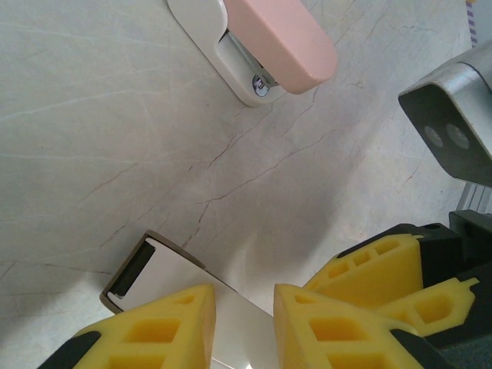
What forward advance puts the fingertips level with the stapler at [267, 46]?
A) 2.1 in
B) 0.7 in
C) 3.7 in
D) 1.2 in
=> A
